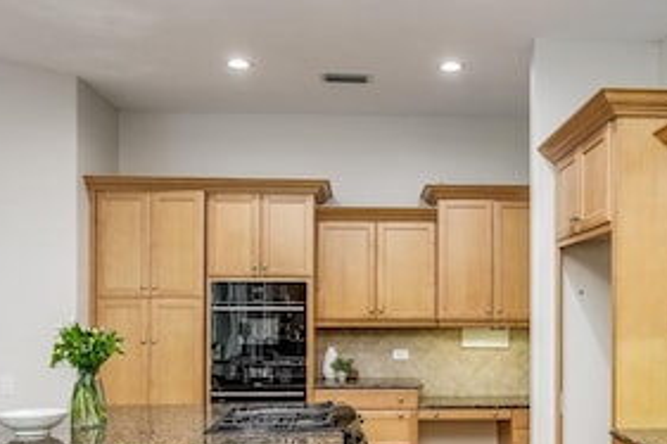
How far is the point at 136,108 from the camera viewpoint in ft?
20.3

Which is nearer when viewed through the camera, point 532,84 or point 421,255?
point 532,84

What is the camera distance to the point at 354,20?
4245 mm

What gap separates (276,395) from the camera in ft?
17.5

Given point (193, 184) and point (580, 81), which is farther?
point (193, 184)

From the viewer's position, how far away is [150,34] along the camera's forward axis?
15.0 ft

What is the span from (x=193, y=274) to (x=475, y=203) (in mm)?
2162

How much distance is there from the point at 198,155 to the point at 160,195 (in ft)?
2.54

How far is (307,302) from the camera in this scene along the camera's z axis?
5481 millimetres

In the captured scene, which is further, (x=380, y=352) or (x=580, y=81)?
(x=380, y=352)

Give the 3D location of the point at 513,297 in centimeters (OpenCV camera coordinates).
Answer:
(139, 59, 555)

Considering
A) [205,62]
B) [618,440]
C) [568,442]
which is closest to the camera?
[618,440]

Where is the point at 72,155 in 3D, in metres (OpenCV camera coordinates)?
(-1.71, -0.42, 5.24)

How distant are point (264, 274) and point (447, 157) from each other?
1825 mm

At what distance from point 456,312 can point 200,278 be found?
1.92 m

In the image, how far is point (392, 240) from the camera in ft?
18.7

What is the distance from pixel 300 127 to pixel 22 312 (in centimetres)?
253

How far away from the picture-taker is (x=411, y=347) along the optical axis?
595 centimetres

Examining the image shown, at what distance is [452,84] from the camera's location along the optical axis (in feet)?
17.3

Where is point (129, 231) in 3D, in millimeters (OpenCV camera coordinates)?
(-1432, 88, 5515)

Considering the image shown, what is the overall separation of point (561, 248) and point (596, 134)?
0.83 metres

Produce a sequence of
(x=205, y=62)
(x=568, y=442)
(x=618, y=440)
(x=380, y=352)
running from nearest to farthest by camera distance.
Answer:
1. (x=618, y=440)
2. (x=568, y=442)
3. (x=205, y=62)
4. (x=380, y=352)

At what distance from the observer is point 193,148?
624 cm
